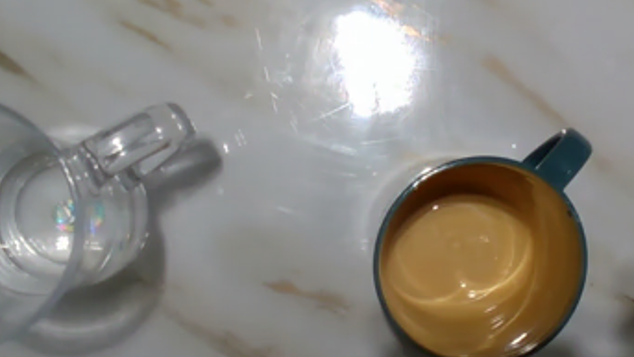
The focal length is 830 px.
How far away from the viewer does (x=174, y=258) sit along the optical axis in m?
0.431

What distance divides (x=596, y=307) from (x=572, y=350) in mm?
25

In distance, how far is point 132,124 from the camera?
351mm

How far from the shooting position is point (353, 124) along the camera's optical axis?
42.5cm

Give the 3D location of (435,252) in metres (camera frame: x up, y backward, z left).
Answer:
(-0.037, -0.416, -0.059)

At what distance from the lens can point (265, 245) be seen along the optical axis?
428 mm

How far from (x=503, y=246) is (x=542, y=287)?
0.044 meters

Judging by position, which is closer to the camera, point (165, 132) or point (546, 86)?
point (165, 132)

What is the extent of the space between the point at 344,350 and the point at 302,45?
0.514 ft

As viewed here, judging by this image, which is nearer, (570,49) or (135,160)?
(135,160)

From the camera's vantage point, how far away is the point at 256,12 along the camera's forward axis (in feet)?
1.406

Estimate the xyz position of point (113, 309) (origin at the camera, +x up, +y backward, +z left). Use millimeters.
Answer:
(-67, -433, 103)

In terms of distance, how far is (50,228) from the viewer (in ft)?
1.421

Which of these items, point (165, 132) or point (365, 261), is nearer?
point (165, 132)

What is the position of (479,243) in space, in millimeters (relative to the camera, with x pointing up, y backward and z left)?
(-33, -416, -82)

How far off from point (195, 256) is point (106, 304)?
0.168ft

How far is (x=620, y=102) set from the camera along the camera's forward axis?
41.5 cm

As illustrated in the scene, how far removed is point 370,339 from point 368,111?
4.57 inches

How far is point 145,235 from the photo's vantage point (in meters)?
0.432

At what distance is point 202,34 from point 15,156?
113 mm

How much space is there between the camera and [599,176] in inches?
16.37
